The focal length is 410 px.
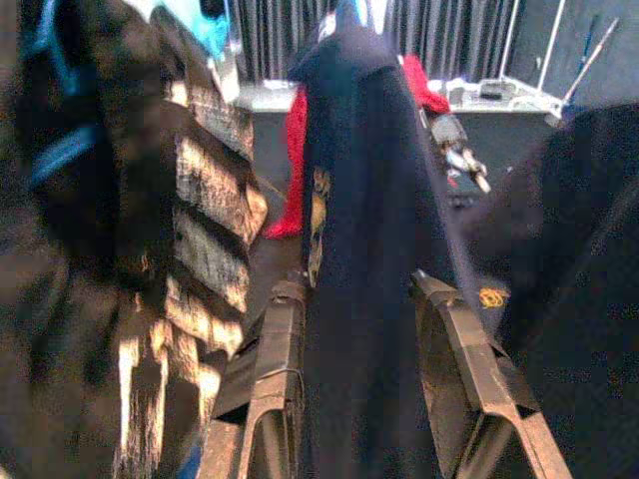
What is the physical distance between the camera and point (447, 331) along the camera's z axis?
7.9 centimetres

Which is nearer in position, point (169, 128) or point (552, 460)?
point (552, 460)

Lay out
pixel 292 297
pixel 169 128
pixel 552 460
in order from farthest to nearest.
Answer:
pixel 169 128 > pixel 292 297 > pixel 552 460

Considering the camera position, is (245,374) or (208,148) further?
(208,148)

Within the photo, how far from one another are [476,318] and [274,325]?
41 mm

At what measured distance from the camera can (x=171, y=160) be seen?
1.045 feet

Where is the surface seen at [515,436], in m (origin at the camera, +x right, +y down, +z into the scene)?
(0.030, 0.031, 0.062)

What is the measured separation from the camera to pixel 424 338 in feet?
0.312

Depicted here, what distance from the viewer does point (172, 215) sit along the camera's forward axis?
0.343 metres

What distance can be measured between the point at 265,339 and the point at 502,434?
0.043 m

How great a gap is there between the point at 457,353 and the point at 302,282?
0.132ft

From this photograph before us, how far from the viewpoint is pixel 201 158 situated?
338 millimetres

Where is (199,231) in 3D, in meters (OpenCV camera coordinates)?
(-0.110, -0.004, 0.367)

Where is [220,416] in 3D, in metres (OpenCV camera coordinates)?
(-0.016, 0.030, 0.066)

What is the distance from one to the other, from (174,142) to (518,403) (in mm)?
305

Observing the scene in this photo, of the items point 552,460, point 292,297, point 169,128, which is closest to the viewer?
point 552,460

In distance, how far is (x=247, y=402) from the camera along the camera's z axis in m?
0.065

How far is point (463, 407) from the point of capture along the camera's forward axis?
6.9cm

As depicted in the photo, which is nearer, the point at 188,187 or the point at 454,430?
the point at 454,430

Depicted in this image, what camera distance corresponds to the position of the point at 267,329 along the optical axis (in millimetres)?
80

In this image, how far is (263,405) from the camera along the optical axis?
6.4cm
